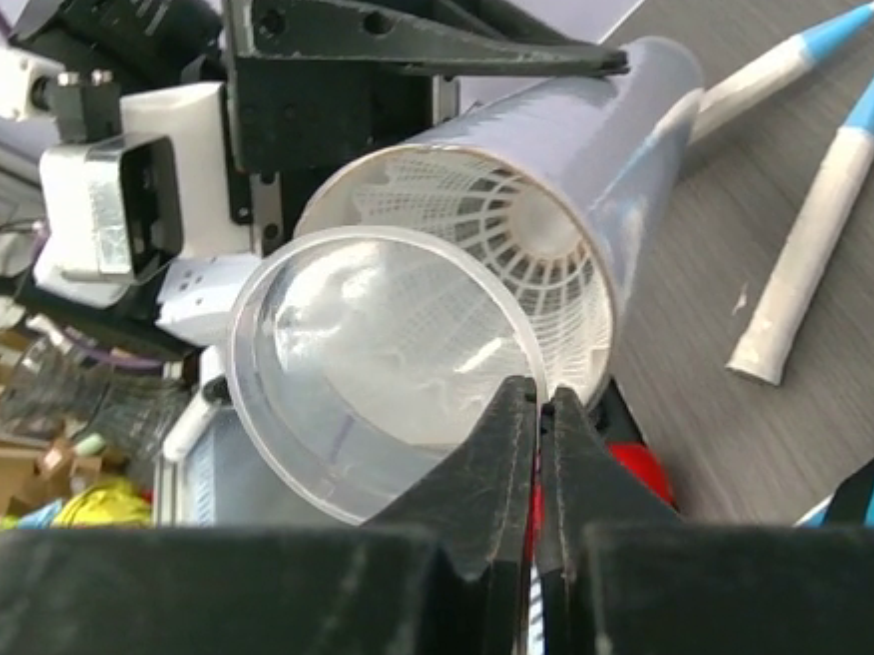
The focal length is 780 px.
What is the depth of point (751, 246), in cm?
50.0
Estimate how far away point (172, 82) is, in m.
0.303
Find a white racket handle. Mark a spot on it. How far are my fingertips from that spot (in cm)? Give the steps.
Where the fingertips would meet: at (537, 399), depth: about 14.9 cm
White racket handle: at (759, 356), depth: about 43.8 cm
Ahead = object depth - fingertip depth = 43.8 - 14.9 = 28.9 cm
Right of the fingertips: about 11.9 cm
Down from the fingertips: about 1.1 cm
Straight-line distance = sqrt(ahead^2 + right^2 + down^2) = sqrt(28.9^2 + 11.9^2 + 1.1^2) = 31.3 cm
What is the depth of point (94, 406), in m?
0.892
